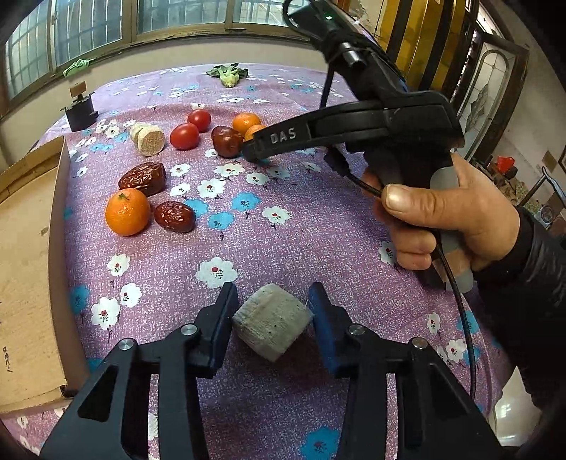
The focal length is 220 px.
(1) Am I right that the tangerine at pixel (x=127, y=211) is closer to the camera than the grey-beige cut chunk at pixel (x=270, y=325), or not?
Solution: no
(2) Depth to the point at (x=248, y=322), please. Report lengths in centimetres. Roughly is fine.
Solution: 9 centimetres from the camera.
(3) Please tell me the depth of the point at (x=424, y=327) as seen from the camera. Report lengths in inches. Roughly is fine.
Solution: 5 inches or so.
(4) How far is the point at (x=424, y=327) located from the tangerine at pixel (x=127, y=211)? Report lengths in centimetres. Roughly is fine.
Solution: Estimated: 23 centimetres.
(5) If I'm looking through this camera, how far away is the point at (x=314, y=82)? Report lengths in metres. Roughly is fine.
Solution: 0.48 metres from the camera.
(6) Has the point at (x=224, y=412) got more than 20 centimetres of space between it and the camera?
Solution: no
